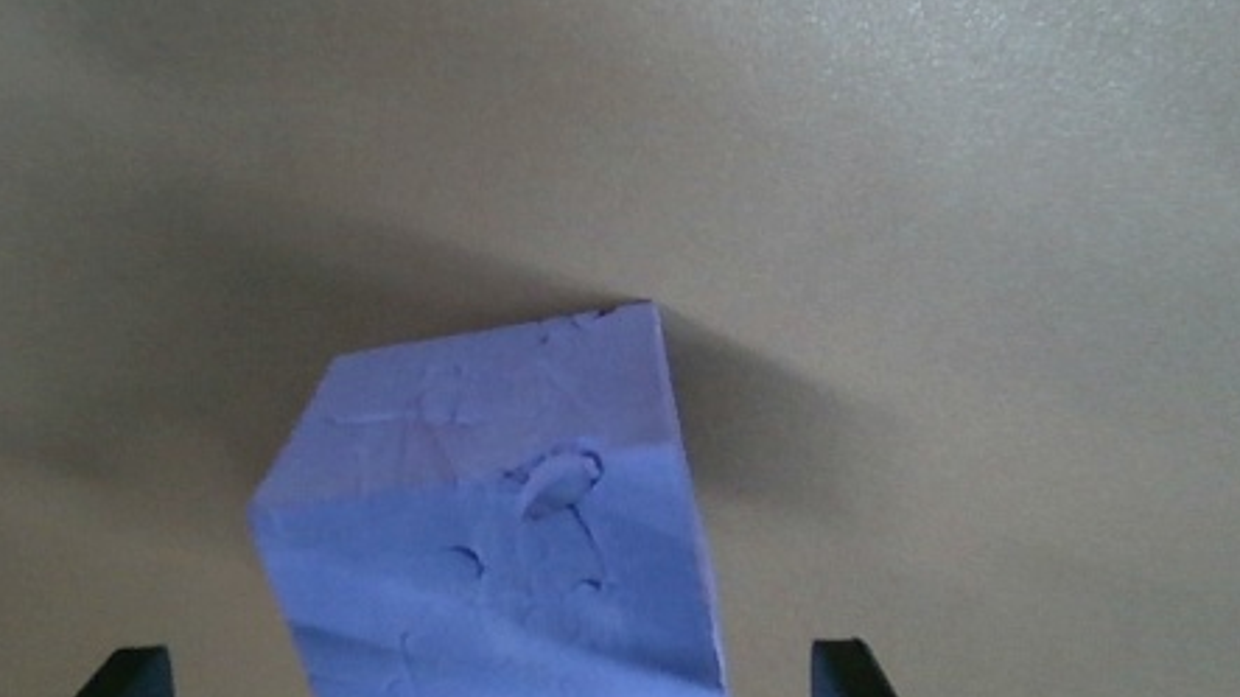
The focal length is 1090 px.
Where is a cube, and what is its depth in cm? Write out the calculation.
Location: (505, 594)
Edges: (283, 615), (705, 540)
Apparent size = √((705 − 283)² + (615 − 540)²) = 429 px
Real size ≈ 6.1 cm
Depth = focal length × real size / apparent size = 1090 × 6.1 / 429 = 15.5 cm
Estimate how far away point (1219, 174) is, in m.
0.191
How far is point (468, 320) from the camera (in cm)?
20.4
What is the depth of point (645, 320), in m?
0.193
